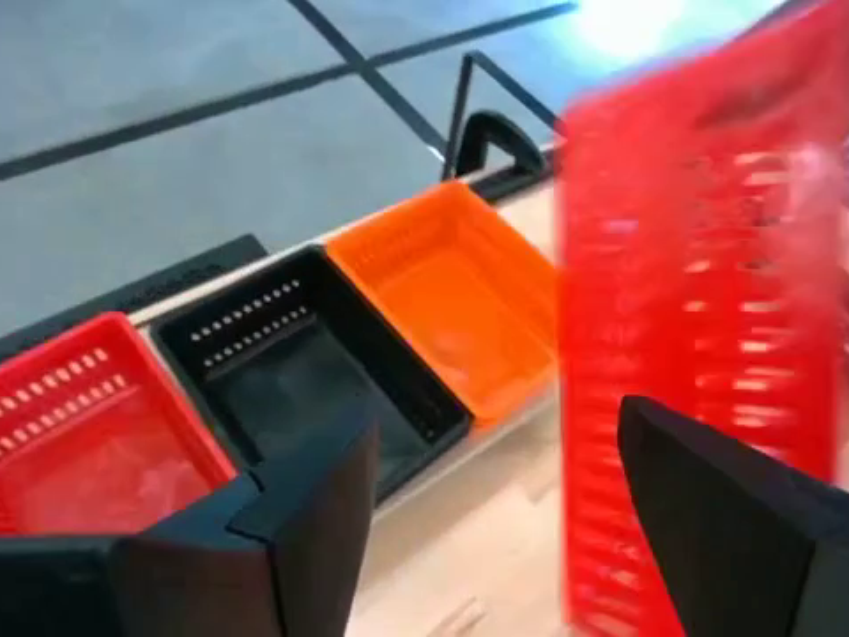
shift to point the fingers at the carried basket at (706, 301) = Right: 4 centimeters, then up: 2 centimeters
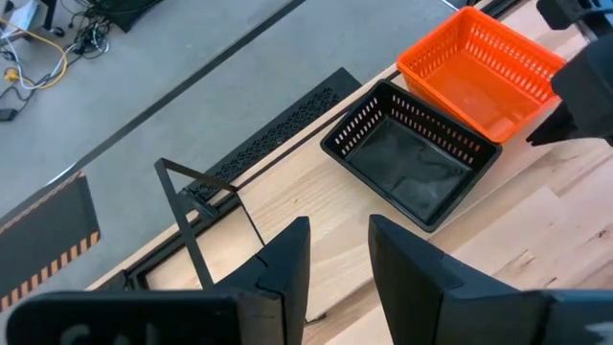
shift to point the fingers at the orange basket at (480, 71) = Right: 22 centimeters, then up: 5 centimeters
